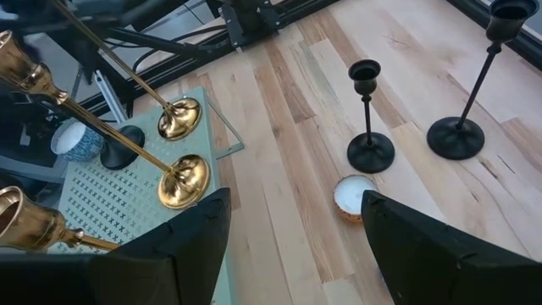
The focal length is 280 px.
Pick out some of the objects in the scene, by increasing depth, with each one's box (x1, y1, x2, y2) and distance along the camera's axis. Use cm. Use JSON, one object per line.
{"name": "gold candlestick", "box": [0, 186, 119, 252], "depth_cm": 13.3}
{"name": "gold candlestick", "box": [52, 0, 202, 141], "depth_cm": 35.3}
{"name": "black candlestick", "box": [58, 105, 145, 170], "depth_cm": 36.3}
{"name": "black candlestick", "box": [427, 0, 539, 160], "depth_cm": 37.1}
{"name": "blue patterned bowl", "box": [51, 119, 104, 162], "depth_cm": 37.1}
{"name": "black candlestick", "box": [347, 59, 395, 174], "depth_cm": 40.3}

